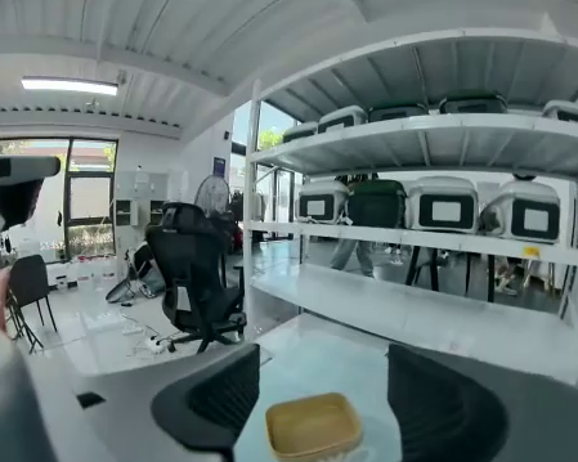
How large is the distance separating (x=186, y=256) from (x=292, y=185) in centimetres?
571.5

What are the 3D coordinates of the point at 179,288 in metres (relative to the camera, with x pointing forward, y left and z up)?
(1.128, 0.690, -0.345)

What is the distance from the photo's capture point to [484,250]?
1.371 feet

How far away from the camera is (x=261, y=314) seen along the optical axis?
1.97 meters

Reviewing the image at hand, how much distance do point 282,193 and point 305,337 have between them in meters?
6.03

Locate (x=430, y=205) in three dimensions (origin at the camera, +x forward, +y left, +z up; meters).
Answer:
(0.681, -0.583, 0.120)

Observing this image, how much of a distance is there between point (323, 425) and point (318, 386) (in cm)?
10.8

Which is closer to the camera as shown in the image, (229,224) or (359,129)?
(359,129)

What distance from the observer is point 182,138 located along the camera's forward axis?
3.64 meters

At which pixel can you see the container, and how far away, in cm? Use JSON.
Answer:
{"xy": [314, 426], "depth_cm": 27.4}

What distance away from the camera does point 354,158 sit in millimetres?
1099

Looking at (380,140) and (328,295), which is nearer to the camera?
(380,140)

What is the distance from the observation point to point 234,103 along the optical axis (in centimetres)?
244.3

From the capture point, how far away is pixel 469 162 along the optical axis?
30.14 inches

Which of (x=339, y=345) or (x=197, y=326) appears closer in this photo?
(x=339, y=345)

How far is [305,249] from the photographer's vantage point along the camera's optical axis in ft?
5.51

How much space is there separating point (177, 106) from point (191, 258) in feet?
9.89

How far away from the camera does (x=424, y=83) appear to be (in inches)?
30.35
